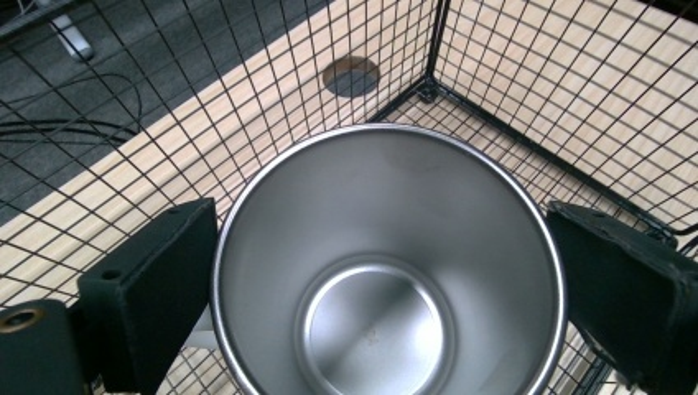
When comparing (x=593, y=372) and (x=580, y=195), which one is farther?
(x=580, y=195)

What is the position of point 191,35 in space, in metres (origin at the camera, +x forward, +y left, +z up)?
(1.329, 0.584, 0.607)

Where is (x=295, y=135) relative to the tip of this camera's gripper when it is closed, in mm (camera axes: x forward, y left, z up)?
(167, 51, 55)

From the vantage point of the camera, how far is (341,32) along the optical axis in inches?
13.35

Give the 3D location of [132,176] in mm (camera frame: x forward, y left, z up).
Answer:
(272, 165, 15)

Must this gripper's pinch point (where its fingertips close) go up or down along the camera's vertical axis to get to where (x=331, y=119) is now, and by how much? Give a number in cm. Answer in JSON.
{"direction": "up", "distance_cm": 6.9}

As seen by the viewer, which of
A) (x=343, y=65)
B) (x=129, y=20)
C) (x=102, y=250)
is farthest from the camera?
(x=129, y=20)

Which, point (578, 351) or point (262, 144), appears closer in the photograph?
point (578, 351)

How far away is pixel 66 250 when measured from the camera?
0.797 feet

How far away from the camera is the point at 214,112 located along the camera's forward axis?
300 mm

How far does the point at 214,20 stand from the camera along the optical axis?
1.321m

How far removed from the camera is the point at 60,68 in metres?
1.310

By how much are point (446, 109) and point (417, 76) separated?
0.041 m

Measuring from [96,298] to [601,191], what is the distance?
27.5 cm

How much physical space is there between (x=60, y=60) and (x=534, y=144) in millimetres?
1692

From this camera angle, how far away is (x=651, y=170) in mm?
243

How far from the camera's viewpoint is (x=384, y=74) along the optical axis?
0.926 ft

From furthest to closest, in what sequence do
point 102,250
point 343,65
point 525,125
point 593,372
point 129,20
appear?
point 129,20 > point 343,65 > point 525,125 > point 102,250 > point 593,372

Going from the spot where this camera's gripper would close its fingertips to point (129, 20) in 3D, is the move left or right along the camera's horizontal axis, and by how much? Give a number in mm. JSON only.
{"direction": "left", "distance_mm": 889}

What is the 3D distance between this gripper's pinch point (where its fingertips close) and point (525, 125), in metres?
0.208

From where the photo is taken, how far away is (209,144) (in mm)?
281

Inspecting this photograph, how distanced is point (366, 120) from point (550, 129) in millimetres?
131

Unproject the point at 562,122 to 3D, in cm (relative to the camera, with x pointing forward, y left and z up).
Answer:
(26.9, -16.3, 5.6)

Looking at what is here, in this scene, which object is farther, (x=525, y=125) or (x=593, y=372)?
(x=525, y=125)

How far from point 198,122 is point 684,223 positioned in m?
0.354

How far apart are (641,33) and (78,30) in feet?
5.612

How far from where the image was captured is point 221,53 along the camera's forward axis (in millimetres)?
1247
